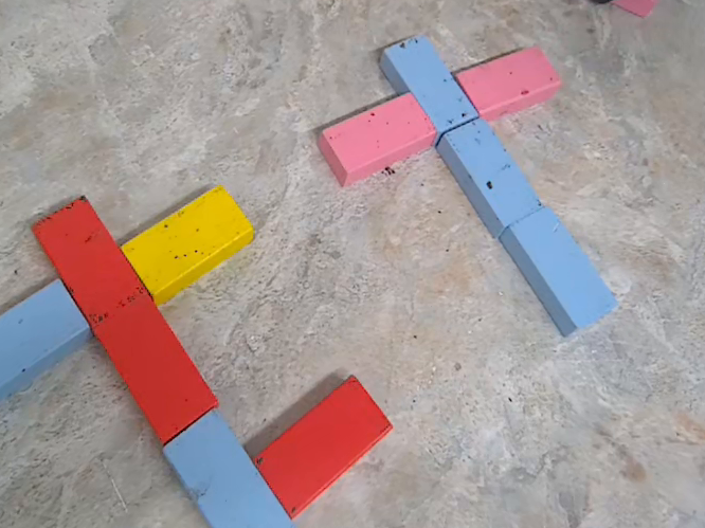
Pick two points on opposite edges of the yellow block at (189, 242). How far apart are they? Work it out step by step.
Physical size ~ 5.9 cm
Edge pixels: (138, 276), (240, 209)
Apparent size = sqrt((240 - 138)**2 + (276 - 209)**2) = 122 px
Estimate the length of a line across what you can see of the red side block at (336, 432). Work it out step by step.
Physical size ~ 5.9 cm
Edge pixels: (271, 490), (373, 400)
Apparent size = sqrt((373 - 271)**2 + (490 - 400)**2) = 136 px
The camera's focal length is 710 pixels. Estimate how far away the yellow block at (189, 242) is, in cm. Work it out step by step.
Depth = focal length * physical size / apparent size = 710 * 5.9 / 122 = 34.3 cm
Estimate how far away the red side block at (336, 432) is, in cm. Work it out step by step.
Depth = focal length * physical size / apparent size = 710 * 5.9 / 136 = 30.8 cm
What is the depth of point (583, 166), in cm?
42.2
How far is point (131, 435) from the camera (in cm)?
32.3
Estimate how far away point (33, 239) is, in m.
0.358
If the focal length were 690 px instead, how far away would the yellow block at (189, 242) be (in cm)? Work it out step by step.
Depth = focal length * physical size / apparent size = 690 * 5.9 / 122 = 33.4 cm
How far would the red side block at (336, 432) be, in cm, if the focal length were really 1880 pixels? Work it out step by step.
Depth = focal length * physical size / apparent size = 1880 * 5.9 / 136 = 81.6 cm
